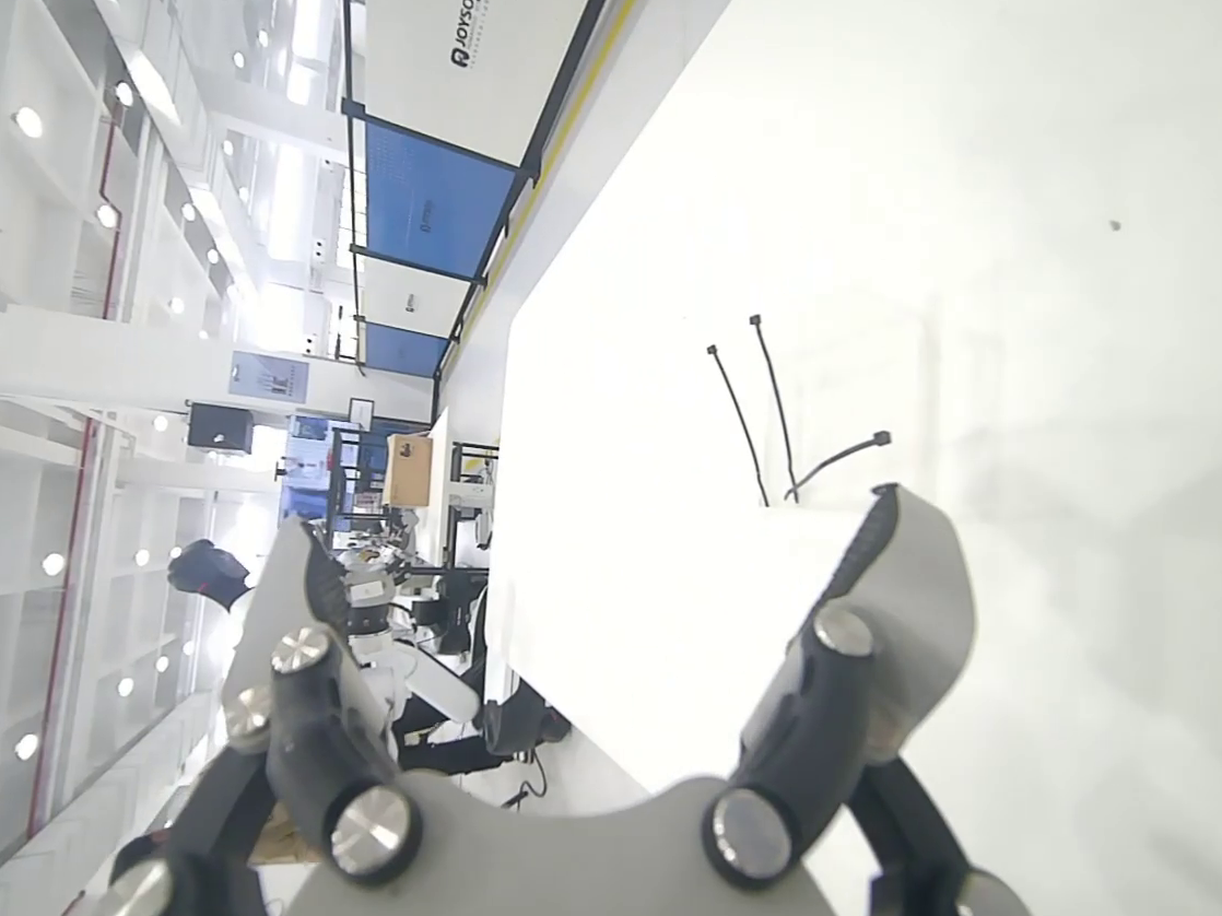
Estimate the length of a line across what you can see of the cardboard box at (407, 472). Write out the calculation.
Physical size ≈ 30.5 cm
Opposite edges: (405, 506), (410, 436)
Apparent size = √((410 - 405)² + (506 - 436)²) = 70 px
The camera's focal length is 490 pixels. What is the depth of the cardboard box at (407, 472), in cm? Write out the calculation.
Distance from the camera = focal length × physical size / apparent size = 490 × 30.5 / 70 = 213.5 cm
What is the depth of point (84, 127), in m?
3.434
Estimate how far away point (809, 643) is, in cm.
7.7
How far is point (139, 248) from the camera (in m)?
3.965
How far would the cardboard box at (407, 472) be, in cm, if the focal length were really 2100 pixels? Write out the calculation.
Distance from the camera = focal length × physical size / apparent size = 2100 × 30.5 / 70 = 915.0 cm
